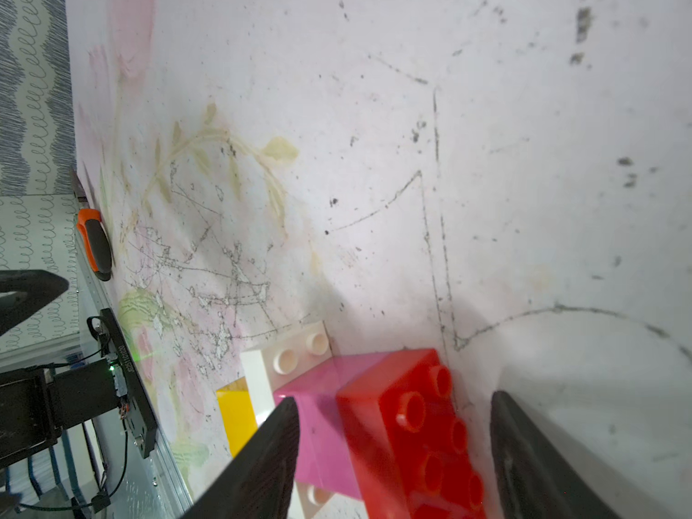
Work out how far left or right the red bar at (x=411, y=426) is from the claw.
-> 0.5 cm to the right
